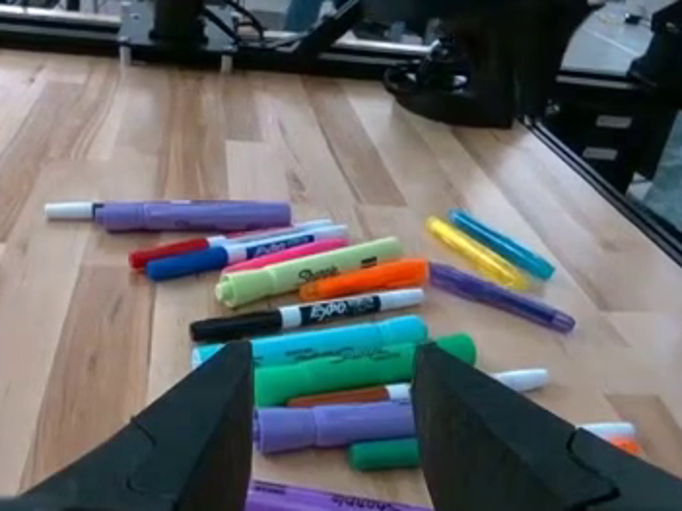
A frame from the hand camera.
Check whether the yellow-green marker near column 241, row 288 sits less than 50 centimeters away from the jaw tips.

Yes.

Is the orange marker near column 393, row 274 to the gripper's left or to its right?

Right.

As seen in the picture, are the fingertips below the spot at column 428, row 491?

No.

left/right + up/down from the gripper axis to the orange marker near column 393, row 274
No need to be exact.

5 centimeters to the right / 8 centimeters down.

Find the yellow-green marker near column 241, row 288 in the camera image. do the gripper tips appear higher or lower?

Lower.

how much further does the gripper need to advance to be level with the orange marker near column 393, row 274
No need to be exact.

26 centimeters.

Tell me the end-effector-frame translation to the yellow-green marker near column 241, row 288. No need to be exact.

4 centimeters to the left / 7 centimeters down / 22 centimeters forward.

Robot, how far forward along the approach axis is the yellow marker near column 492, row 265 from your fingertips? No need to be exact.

28 centimeters.

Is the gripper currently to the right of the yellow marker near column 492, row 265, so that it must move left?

No.

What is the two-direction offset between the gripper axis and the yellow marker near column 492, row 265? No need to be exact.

12 centimeters to the right / 8 centimeters down.

